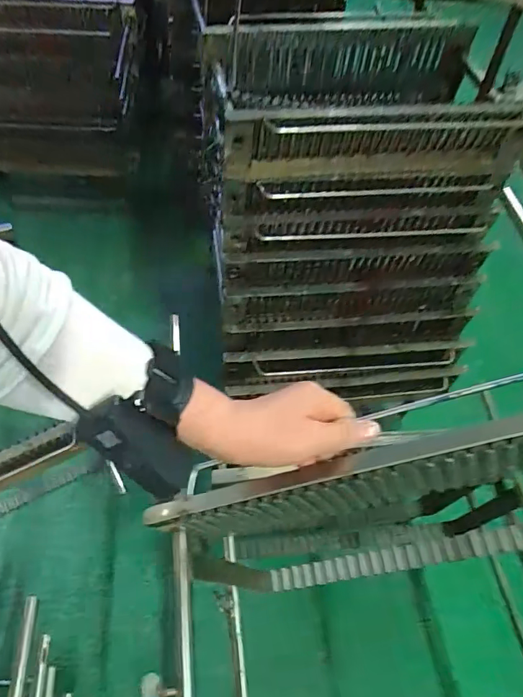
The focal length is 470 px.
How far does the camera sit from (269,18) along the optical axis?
669 millimetres

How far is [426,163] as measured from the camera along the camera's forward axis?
0.646 m

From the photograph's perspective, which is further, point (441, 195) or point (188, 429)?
point (441, 195)

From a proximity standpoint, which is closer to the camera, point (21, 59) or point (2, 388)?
point (2, 388)

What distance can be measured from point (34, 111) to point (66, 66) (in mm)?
120

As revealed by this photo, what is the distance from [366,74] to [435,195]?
23.2 cm

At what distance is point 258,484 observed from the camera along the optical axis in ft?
1.315

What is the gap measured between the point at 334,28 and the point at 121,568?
2.929ft

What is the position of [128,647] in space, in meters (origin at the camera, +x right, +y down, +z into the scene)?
(-0.214, 0.484, 0.724)

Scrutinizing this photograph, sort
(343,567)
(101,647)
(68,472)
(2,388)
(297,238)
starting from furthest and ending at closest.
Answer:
(68,472), (101,647), (297,238), (343,567), (2,388)

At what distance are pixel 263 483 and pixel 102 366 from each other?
18.5cm

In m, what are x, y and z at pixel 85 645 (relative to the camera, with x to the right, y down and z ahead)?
(-0.285, 0.481, 0.723)

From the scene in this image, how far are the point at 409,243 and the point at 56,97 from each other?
893 millimetres

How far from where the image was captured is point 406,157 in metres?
0.642

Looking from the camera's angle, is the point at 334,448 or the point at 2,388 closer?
the point at 2,388

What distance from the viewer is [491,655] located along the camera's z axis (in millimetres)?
776

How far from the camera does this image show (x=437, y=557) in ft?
1.692

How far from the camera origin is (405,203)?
0.654 metres

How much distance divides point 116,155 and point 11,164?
29.5 cm

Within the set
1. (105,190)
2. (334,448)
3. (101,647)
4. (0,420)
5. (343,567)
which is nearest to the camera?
(334,448)

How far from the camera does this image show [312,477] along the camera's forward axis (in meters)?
0.385

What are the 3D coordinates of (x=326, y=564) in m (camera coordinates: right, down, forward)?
(0.077, 0.256, 0.545)

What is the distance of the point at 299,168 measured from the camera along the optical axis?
619 millimetres
